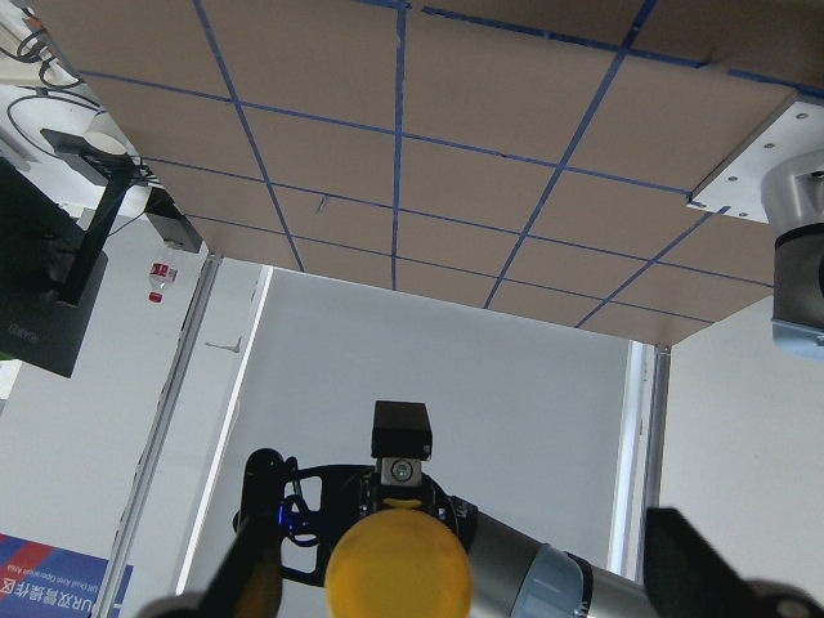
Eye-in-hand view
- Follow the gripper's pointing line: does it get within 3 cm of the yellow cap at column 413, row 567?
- No.
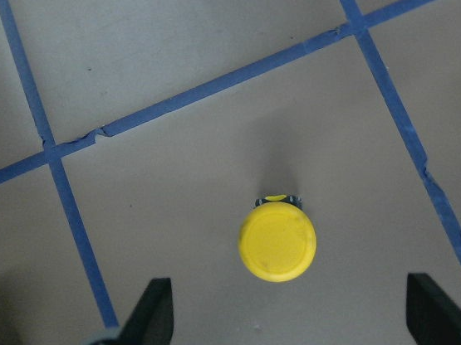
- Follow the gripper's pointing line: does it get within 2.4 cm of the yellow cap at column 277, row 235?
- Yes.
